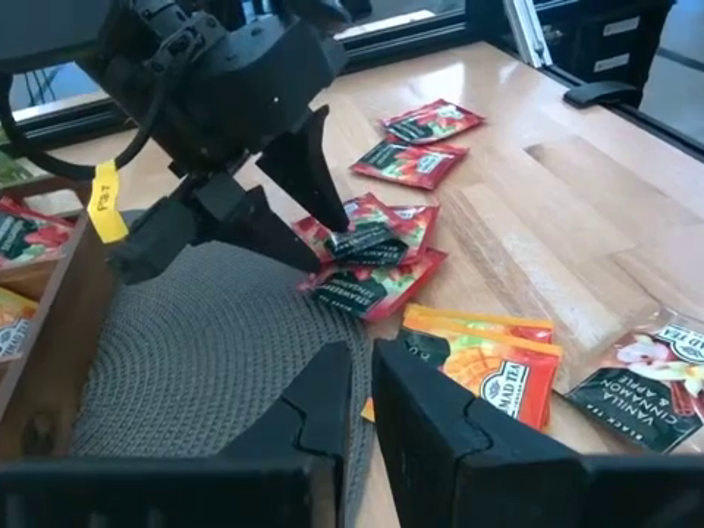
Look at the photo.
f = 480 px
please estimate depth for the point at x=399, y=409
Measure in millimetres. about 84 mm
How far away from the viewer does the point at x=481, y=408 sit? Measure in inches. about 2.9 in
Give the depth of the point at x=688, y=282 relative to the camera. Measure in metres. about 0.268 m
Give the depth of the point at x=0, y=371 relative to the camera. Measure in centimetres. about 22.0 cm
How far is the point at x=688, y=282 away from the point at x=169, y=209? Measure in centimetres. about 27.1 cm
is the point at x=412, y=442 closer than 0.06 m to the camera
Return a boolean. false
